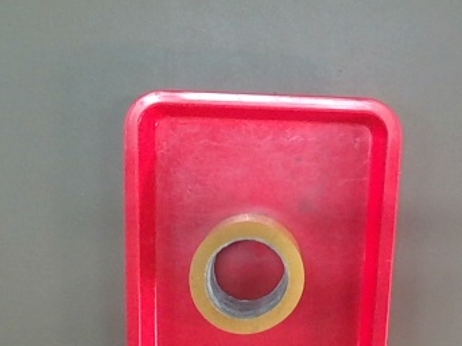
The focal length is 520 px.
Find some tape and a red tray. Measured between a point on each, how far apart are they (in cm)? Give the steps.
Tape: pixel (229, 313), depth ≈ 51.1 cm
Red tray: pixel (252, 171), depth ≈ 53.1 cm
Offset across the image ≈ 14.2 cm
Depth offset = 53.1 − 51.1 = 2.0 cm
Distance = √(offset across the image² + depth offset²) = √(14.2² + 2.0²) = 14.3 cm
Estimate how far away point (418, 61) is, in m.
0.514
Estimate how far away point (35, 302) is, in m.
0.553
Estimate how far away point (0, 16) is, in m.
0.505
